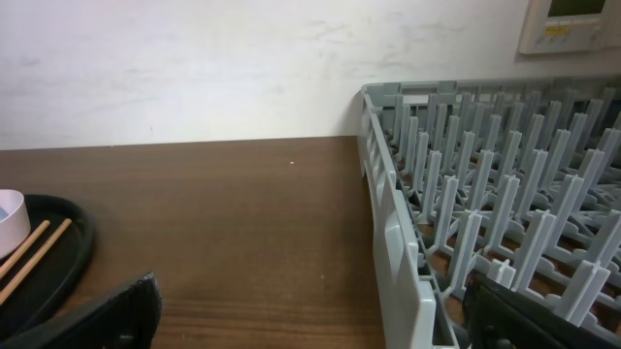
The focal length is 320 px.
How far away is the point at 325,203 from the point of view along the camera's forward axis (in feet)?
1.381

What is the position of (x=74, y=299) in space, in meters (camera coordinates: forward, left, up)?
(0.308, 0.231, -0.124)

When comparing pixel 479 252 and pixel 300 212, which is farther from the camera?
pixel 300 212

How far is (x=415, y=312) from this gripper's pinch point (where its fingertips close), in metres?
0.111

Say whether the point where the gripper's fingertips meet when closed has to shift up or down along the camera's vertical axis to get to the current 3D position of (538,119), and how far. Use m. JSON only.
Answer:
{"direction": "up", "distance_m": 0.110}

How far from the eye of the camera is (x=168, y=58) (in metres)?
0.557

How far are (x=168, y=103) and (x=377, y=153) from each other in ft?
1.460

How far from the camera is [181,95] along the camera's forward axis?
1.928 ft

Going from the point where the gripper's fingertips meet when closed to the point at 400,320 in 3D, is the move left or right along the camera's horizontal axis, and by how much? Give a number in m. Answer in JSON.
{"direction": "right", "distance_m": 0.062}

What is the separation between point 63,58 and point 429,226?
67.3 cm

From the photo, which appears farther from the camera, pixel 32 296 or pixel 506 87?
pixel 506 87

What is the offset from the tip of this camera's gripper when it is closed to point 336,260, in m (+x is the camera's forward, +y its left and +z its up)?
(0.235, -0.030, -0.056)

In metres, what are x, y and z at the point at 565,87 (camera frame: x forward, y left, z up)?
(0.522, -0.432, 0.144)

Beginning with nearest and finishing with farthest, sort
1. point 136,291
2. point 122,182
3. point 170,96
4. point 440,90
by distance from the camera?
point 136,291, point 122,182, point 440,90, point 170,96

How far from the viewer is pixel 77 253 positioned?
354mm

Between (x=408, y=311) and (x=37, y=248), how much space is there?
42.1 centimetres

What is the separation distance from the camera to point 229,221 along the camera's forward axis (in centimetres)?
40.1

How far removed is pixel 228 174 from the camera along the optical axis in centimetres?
50.6

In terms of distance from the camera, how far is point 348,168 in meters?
0.499

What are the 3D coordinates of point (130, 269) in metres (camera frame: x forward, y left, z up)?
(0.337, 0.191, -0.104)

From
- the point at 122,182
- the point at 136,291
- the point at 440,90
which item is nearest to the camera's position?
the point at 136,291

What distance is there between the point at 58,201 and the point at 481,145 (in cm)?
66.4

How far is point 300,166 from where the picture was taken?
1.695 feet

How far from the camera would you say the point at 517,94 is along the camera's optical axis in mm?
537

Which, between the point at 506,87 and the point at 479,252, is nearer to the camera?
the point at 479,252

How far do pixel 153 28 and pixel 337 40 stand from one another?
0.314 m

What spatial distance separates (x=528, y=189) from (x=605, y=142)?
17.3 cm
